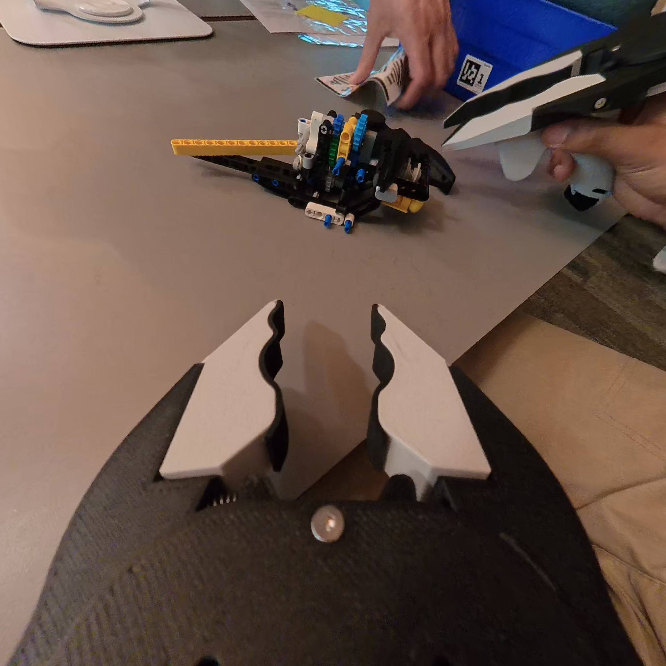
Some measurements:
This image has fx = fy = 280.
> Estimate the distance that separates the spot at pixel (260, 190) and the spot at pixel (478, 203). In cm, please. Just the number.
20.5
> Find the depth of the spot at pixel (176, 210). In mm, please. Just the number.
210
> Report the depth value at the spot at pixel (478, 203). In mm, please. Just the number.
270
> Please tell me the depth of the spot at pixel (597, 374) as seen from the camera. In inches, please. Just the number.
9.3
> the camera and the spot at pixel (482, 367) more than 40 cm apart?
no
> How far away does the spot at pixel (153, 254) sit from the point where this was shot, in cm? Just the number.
18.6
